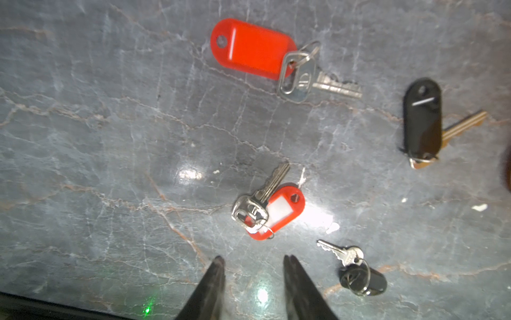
How should the gripper move laterally to line up with the black-tagged key at (423,97): to the right or to the left?
=> Right.
In the image, is the red-tagged key at (249,48) down or up with respect to the black-tagged key at (423,97)?
=> Up.
Is the black-tagged key at (423,97) to the right of the red-tagged key at (249,48) or to the left of it, in the image?
=> Right.
